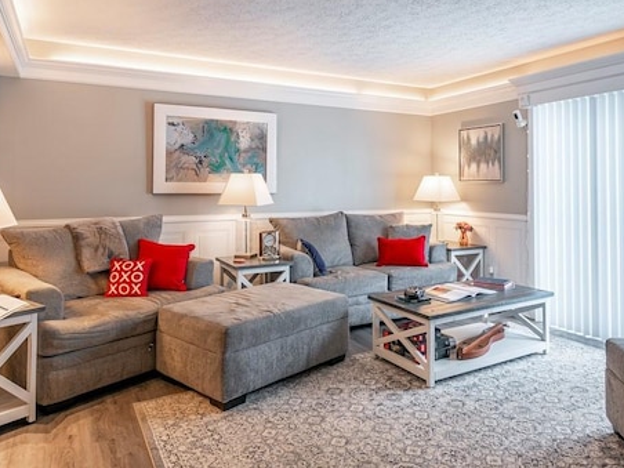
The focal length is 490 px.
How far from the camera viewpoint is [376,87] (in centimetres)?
567

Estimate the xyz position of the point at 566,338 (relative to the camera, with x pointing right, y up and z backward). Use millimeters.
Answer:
(2205, -909, -4054)

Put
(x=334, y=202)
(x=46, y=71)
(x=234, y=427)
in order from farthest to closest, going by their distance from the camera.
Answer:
1. (x=334, y=202)
2. (x=46, y=71)
3. (x=234, y=427)

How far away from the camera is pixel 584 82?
3.87 m

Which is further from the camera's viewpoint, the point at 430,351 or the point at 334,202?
the point at 334,202

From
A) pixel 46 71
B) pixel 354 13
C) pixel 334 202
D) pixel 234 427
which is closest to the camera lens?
pixel 234 427

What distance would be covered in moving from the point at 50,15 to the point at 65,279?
183cm

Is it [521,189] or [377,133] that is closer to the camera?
[521,189]

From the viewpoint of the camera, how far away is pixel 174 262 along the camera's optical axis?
3948 millimetres

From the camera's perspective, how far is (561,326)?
4.23 m

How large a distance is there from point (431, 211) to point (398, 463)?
414cm

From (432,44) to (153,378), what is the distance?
335 centimetres

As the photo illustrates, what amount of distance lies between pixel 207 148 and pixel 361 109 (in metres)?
1.87

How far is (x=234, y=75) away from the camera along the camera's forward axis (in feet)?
16.2

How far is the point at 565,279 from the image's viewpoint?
13.9 ft

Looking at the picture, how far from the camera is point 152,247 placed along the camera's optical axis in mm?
4027

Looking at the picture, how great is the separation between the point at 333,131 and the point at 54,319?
3.43 metres

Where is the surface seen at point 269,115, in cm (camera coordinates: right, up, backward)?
(-42, 121, -508)

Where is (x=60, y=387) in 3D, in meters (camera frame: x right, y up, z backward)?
(-1.41, -0.87, -2.95)

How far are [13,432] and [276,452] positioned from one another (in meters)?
1.42

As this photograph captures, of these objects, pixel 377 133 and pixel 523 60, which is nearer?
pixel 523 60

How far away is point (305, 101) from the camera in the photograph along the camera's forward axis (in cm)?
530

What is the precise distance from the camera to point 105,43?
13.9 feet
